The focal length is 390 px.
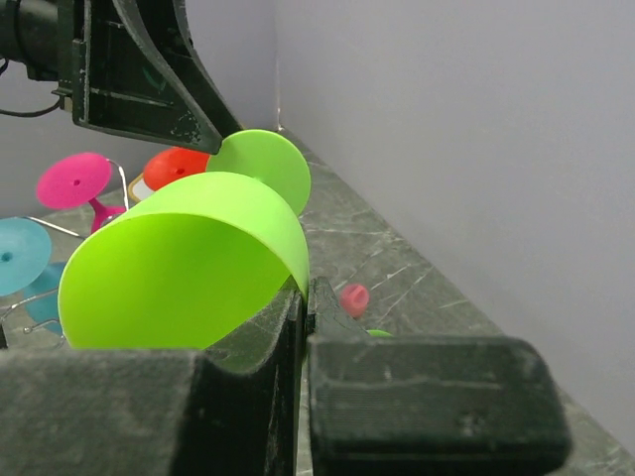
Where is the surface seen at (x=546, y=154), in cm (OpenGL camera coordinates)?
(28.8, 10.6, -50.4)

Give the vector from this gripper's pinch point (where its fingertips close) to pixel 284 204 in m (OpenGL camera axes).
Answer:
(-0.014, 0.029, -0.013)

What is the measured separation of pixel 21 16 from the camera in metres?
0.24

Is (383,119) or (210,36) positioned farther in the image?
(210,36)

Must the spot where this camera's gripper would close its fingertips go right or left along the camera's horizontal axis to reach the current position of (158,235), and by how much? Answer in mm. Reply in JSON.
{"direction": "left", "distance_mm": 61}

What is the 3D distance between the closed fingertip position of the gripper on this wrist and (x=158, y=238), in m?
0.06

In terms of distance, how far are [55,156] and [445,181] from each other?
2.431 ft

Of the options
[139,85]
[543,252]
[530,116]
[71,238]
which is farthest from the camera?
[71,238]

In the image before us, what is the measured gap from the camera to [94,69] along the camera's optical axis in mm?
231

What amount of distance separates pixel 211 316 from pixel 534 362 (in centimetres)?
15.0

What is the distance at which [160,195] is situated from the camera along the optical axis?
13.3 cm

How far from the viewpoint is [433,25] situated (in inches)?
21.94

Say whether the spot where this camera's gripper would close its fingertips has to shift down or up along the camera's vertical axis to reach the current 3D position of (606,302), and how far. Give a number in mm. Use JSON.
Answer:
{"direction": "down", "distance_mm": 75}

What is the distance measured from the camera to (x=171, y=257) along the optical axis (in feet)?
0.52

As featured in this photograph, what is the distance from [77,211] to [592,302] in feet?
3.06

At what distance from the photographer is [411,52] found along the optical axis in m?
0.61

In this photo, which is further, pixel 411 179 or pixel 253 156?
pixel 411 179

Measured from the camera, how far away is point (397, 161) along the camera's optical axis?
746 mm

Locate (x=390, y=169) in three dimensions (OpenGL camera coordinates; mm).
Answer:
(130, 131, -773)

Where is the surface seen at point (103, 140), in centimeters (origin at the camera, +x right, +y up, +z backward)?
(-45.2, 19.4, -79.1)

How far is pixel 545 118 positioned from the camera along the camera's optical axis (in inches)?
19.12

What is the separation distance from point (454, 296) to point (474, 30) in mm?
457

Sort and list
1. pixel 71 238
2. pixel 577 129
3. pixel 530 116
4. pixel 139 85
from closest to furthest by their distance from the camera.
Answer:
pixel 139 85 → pixel 577 129 → pixel 530 116 → pixel 71 238

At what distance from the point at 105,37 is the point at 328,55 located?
605 mm

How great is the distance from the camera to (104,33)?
0.753ft

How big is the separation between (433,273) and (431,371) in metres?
0.77

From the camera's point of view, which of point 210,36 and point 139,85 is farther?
point 210,36
